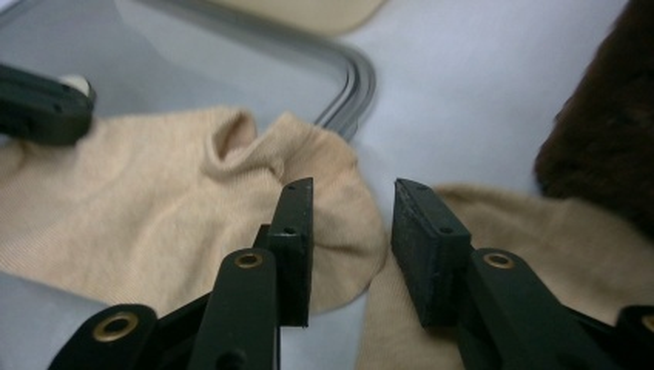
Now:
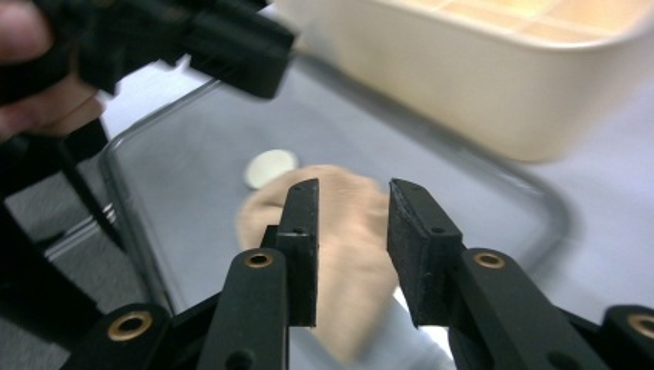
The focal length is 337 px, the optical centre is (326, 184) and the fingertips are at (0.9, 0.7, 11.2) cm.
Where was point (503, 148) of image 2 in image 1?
[312, 23]
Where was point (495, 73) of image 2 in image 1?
out of view
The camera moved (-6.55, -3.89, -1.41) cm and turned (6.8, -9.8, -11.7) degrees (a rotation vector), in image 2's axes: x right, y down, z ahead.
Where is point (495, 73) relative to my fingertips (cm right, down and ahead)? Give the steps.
Match in image 1: out of view, so can't triangulate
Estimated depth ≈ 15.9 cm
Right of the camera = (x - centre x) * depth / focal length = (495 - 326) * 15.9 / 337 = 8.0 cm
Down from the camera = (y - centre y) * depth / focal length = (73 - 184) * 15.9 / 337 = -5.2 cm
Offset = (right, down, depth) - fingertips = (8.0, -5.2, 15.9) - (0.9, 0.7, 11.2) = (7.1, -5.9, 4.7) cm
Between the fingers? no
